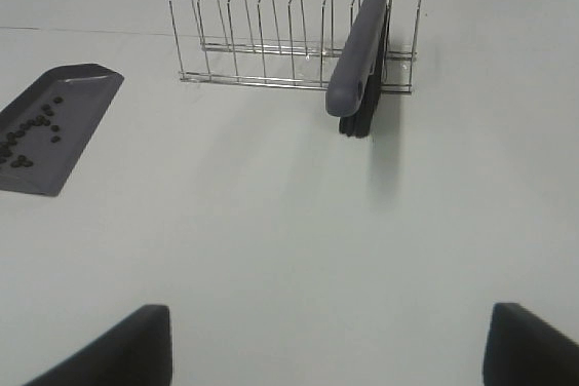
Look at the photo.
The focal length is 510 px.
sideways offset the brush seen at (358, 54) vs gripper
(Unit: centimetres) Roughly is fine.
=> 4 centimetres right
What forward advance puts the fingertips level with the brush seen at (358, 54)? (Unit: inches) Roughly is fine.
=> About 16 inches
